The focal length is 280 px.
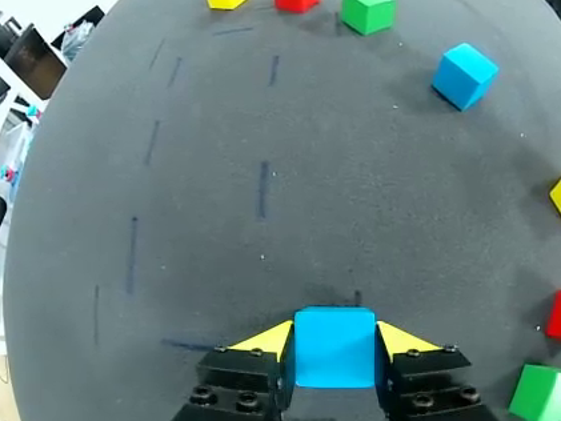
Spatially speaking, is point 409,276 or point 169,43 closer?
point 409,276

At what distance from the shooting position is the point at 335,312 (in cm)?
10.2

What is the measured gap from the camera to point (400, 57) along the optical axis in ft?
0.554

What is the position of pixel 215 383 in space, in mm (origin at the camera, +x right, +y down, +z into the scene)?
(-21, 49, 69)

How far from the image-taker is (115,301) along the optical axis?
0.486 ft

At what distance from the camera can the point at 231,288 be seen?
0.456ft

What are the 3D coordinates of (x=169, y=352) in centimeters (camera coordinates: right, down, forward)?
(-6.5, 7.7, 13.4)

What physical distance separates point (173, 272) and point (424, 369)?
5.18 inches

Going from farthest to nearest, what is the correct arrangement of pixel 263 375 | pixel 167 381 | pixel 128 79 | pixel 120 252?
pixel 128 79
pixel 120 252
pixel 167 381
pixel 263 375

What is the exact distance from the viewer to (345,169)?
0.148 m

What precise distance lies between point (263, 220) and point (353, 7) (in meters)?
0.169

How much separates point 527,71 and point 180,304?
31.9cm

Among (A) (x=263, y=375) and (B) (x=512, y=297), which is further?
(B) (x=512, y=297)

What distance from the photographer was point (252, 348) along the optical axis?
0.275 ft

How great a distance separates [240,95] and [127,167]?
93 millimetres

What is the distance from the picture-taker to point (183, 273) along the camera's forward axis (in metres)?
0.146

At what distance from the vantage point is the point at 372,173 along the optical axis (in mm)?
145

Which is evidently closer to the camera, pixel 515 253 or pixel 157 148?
pixel 515 253

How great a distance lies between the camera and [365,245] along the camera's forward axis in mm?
134

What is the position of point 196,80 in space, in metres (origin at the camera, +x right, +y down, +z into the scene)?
(-0.067, -0.097, 0.190)

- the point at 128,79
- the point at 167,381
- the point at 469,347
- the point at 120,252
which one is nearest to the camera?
the point at 469,347

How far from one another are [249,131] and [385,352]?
0.139 m

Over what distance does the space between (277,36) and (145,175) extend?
0.142m
